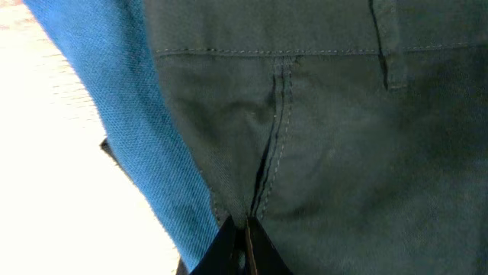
**How far left/right, up/down and in/out from the fingertips is the blue cloth @ (114,92)?**
Left 5.0 centimeters / up 4.7 centimeters / forward 2.4 centimeters.

